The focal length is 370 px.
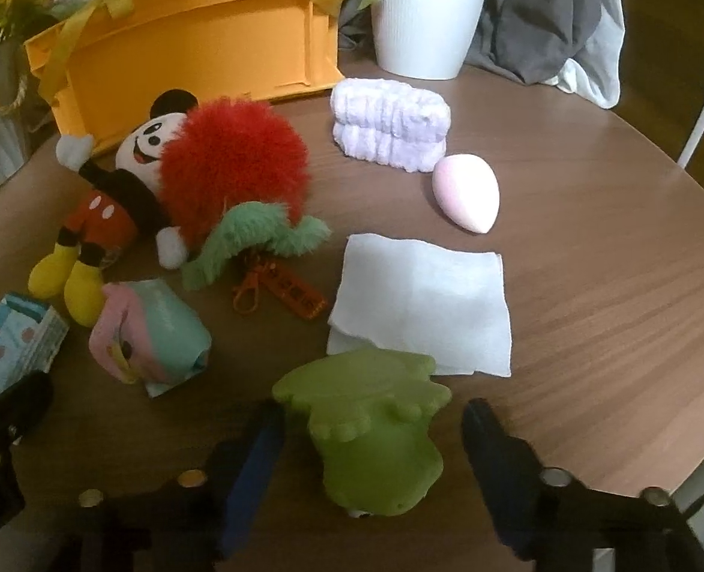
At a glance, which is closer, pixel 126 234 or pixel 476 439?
pixel 476 439

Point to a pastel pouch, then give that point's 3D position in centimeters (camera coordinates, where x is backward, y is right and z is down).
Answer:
(150, 338), at (-11.2, -6.9, 1.7)

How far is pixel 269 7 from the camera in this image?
24.4cm

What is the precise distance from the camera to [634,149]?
329mm

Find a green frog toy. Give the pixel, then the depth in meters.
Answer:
(373,428), 0.099 meters

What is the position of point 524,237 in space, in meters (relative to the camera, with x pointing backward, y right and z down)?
(-0.205, 0.103, -0.030)

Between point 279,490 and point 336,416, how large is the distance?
0.05m

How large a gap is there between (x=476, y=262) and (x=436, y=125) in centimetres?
9.2

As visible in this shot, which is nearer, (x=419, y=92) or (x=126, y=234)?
(x=126, y=234)

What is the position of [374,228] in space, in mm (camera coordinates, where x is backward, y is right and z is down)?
(-205, 13, -32)

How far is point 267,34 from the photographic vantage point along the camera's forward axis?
0.872 feet

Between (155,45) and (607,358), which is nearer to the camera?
(607,358)

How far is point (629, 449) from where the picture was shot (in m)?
0.12

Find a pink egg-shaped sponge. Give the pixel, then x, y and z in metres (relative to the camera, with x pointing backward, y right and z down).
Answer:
(466, 191), at (-0.191, 0.062, -0.052)

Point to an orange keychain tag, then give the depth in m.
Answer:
(282, 290), 0.172 m

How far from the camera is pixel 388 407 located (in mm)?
101

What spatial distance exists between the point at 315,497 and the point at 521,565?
0.269ft

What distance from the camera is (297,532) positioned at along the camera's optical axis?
0.351 ft

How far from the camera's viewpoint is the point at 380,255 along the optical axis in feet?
0.61

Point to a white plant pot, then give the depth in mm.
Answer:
(427, 20), 320 mm

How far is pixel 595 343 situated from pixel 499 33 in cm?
48.4

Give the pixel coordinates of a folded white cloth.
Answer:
(421, 308)

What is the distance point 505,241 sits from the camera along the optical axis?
20.2 centimetres
